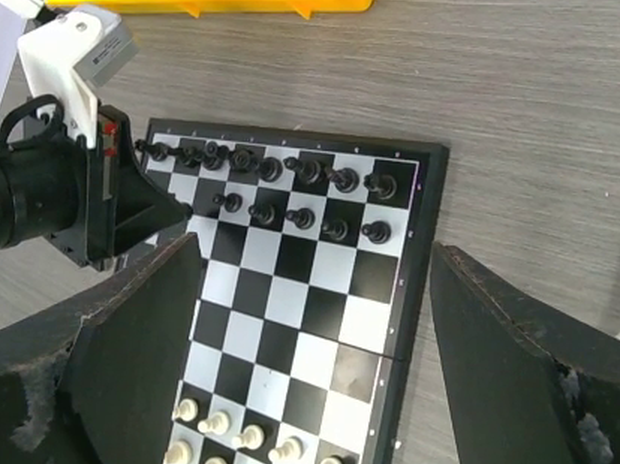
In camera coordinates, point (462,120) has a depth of 0.386 metres.
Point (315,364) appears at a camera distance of 0.405 metres.
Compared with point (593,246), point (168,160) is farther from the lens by 0.167 metres.
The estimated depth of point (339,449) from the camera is 0.389 metres.
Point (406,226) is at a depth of 0.382 metres.
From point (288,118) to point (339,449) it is 0.244 metres.
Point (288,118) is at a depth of 0.462 metres.
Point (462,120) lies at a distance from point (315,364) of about 0.192 metres.
